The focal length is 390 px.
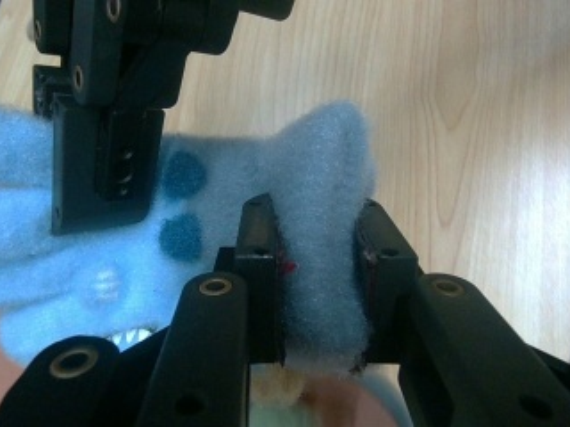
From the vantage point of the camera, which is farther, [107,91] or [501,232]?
[501,232]

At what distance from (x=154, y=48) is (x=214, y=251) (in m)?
0.047

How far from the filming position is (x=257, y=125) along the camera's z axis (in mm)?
274

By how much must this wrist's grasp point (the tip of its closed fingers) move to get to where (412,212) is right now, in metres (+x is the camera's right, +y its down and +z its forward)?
(0.067, -0.008, 0.111)

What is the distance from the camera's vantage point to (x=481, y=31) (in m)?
0.241

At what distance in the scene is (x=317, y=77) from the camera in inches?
10.57

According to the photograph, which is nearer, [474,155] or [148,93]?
[148,93]

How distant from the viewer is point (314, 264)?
0.263 ft

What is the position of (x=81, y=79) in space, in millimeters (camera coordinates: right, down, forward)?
(-44, -29, 82)

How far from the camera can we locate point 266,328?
0.233ft

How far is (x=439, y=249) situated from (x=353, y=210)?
150mm

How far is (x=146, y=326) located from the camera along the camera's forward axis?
0.099m

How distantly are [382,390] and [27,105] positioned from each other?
1.283 feet

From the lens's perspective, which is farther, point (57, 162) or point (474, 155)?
point (474, 155)

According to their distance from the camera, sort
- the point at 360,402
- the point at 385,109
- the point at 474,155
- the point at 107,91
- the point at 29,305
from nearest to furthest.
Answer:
1. the point at 107,91
2. the point at 29,305
3. the point at 360,402
4. the point at 474,155
5. the point at 385,109

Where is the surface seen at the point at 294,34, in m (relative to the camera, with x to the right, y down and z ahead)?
(0.007, -0.132, 0.284)

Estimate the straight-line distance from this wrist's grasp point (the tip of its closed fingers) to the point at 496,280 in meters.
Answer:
0.140

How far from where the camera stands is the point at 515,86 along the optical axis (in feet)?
0.743

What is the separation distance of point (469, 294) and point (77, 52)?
0.302 feet

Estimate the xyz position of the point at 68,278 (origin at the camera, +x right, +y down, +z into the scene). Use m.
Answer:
(-0.062, 0.019, 0.109)

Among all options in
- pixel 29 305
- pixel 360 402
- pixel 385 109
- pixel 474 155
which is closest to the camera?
pixel 29 305

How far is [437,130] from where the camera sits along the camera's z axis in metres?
0.233

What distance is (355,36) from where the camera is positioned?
0.268 metres

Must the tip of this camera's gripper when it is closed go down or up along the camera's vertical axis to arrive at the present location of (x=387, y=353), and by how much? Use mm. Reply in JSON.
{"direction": "down", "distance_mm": 20}

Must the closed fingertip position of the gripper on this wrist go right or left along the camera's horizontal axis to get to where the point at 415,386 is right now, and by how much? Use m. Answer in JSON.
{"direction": "right", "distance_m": 0.017}

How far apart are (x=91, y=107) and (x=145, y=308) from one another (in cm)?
5.1
